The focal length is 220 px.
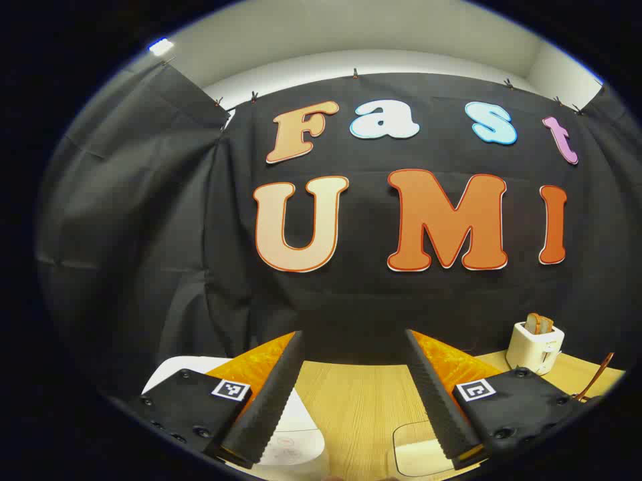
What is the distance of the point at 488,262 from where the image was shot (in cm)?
45.1

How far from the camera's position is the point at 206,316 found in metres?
0.748

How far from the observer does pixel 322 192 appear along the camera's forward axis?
2.100ft

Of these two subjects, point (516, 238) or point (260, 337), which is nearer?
point (516, 238)

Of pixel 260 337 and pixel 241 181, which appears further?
pixel 241 181

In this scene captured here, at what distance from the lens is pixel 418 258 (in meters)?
0.520

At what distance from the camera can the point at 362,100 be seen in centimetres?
69.0

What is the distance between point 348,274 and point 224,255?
547 mm

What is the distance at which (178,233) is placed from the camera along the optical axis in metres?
0.756

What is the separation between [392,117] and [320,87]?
47.6cm

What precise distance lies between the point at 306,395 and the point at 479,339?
0.550 metres

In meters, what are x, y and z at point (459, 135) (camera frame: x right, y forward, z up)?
(0.435, 0.514, 0.403)

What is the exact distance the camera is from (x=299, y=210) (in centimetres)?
67.2

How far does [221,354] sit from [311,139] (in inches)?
41.12

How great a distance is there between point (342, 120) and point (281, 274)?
675 millimetres

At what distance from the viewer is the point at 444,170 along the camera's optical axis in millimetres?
517

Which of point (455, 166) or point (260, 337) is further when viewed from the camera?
point (260, 337)

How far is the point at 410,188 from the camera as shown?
1.762 feet

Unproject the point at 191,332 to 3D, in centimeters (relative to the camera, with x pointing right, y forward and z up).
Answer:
(-54.2, 67.9, -40.9)

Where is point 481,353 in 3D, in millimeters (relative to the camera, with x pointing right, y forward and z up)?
(504, 454, -423)

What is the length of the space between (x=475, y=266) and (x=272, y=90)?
1.407m

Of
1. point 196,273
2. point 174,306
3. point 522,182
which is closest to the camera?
point 522,182

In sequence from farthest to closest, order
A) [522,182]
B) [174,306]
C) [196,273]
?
[196,273]
[174,306]
[522,182]
